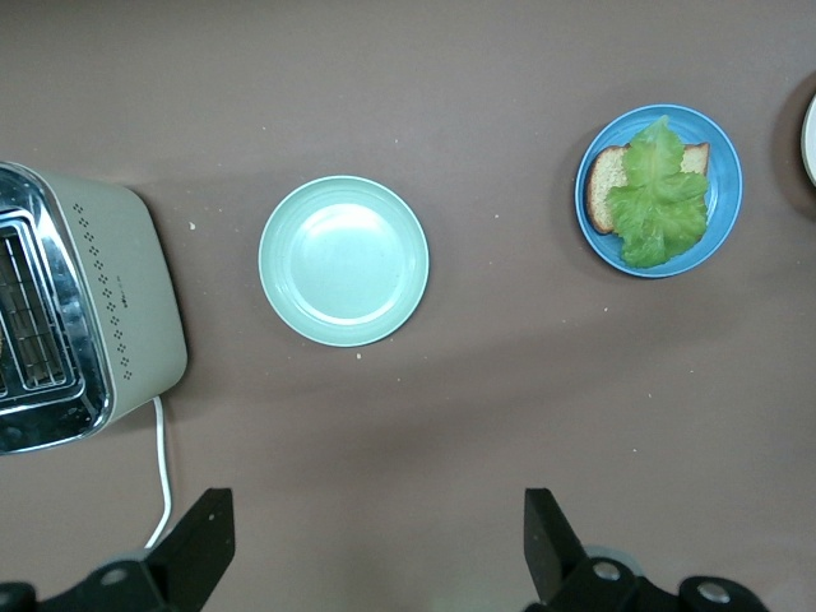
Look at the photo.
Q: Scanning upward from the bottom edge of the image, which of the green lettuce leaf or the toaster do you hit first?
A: the toaster
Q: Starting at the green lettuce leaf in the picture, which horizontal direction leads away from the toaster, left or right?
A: right
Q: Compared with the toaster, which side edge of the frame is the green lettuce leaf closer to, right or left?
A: right
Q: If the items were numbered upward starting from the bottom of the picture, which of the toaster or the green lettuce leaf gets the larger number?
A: the green lettuce leaf
